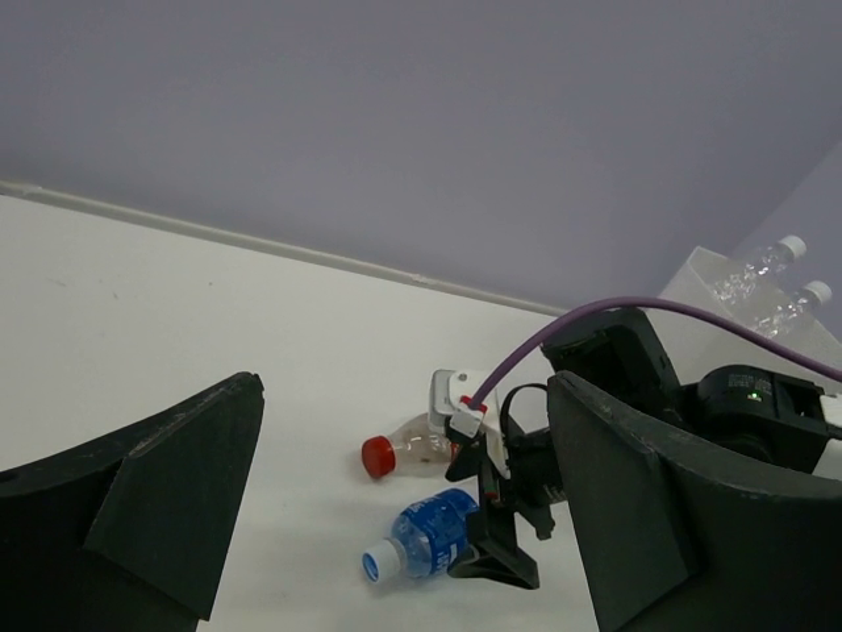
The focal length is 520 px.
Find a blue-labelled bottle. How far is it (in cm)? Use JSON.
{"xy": [428, 536], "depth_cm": 44.5}
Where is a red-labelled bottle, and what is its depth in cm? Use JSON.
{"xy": [413, 450], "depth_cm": 53.6}
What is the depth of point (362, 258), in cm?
81.4
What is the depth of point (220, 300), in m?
0.620
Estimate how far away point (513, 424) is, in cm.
41.2
